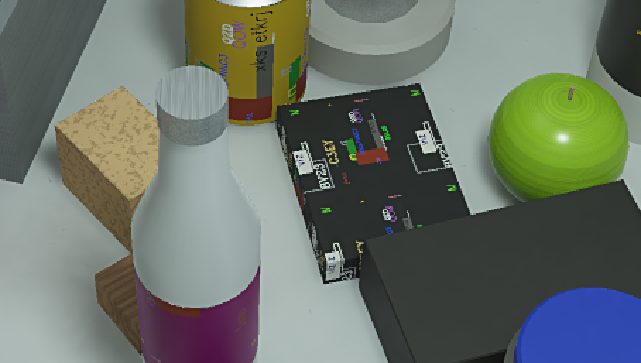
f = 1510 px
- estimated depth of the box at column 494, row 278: 80 centimetres
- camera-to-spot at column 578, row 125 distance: 84 centimetres
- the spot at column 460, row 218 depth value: 83 centimetres
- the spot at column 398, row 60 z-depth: 93 centimetres
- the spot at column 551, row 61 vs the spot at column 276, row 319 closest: the spot at column 276, row 319
